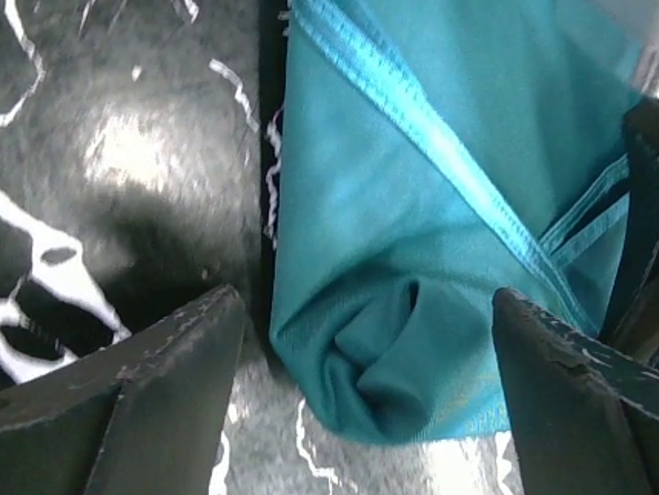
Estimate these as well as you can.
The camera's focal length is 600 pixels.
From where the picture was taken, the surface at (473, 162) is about 7 inches away.
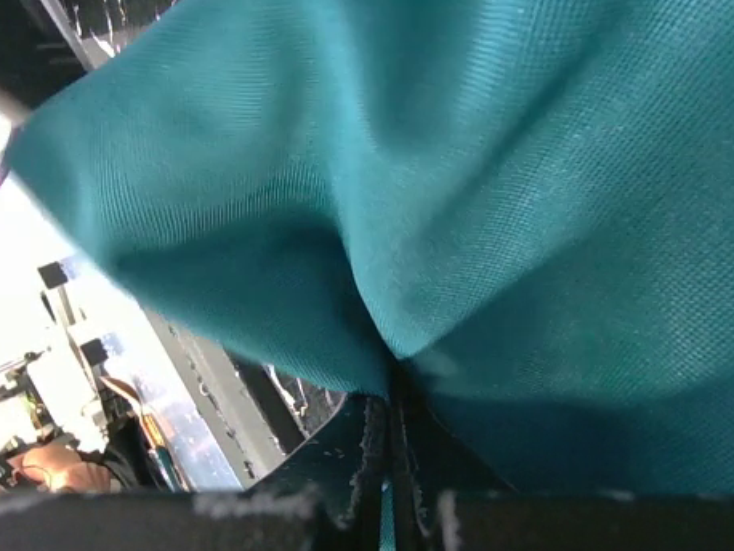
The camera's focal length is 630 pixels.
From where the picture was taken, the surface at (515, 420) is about 4 inches away.
